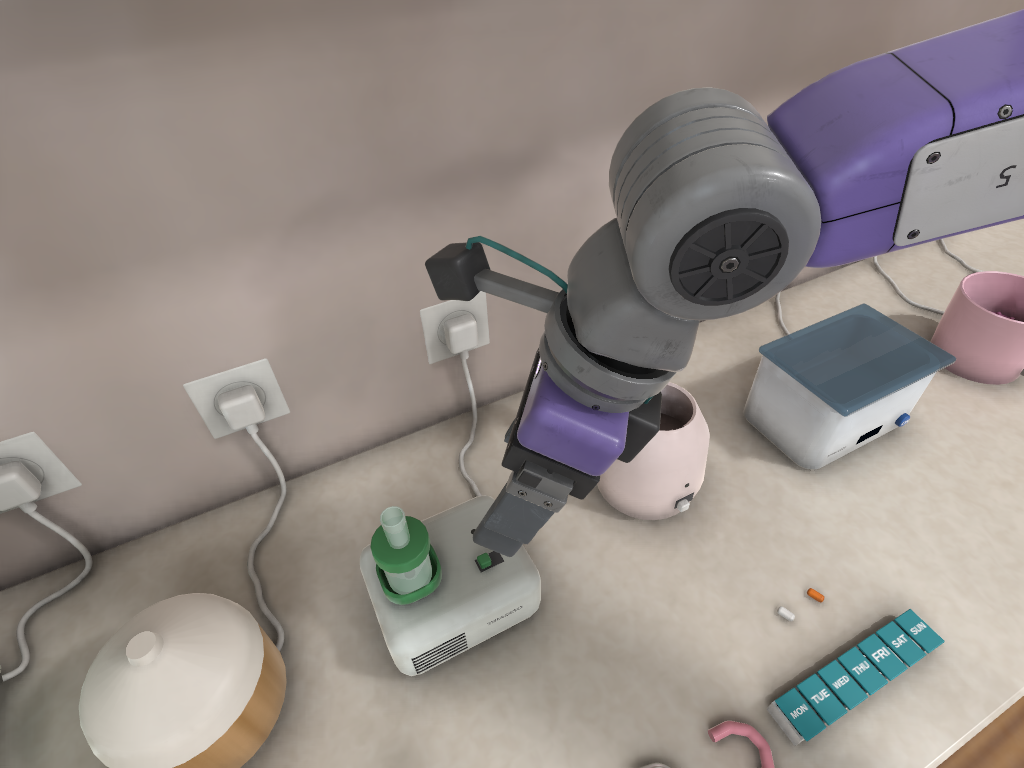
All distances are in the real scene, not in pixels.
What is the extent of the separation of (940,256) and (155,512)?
1.274m

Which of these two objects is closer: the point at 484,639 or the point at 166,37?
the point at 166,37

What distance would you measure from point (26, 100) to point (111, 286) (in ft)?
0.477

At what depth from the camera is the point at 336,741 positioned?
1.629 ft

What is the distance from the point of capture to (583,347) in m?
0.266

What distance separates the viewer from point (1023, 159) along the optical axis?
0.621ft

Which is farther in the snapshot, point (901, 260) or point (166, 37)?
point (901, 260)

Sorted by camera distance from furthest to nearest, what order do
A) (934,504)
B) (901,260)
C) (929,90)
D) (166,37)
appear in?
(901,260)
(934,504)
(166,37)
(929,90)

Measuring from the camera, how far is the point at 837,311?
0.912 metres

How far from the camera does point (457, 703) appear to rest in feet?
1.690

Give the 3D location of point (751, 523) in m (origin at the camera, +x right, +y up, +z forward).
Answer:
(0.267, -0.155, 0.639)

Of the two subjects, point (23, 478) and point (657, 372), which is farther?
point (23, 478)

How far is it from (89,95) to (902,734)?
2.645 feet

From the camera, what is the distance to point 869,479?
0.676 metres

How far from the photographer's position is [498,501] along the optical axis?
1.057 ft

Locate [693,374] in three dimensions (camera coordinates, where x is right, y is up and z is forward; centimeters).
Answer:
(25.9, 1.4, 81.7)

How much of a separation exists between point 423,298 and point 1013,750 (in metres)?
1.546

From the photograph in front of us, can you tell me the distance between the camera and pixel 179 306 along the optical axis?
520 millimetres

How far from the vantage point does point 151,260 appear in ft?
1.594

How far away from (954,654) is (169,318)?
0.786 metres

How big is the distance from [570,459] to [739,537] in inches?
16.80

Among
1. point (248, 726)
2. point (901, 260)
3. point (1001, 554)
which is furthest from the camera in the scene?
point (901, 260)

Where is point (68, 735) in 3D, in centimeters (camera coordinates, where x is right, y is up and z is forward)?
(-39.2, -31.1, 50.7)
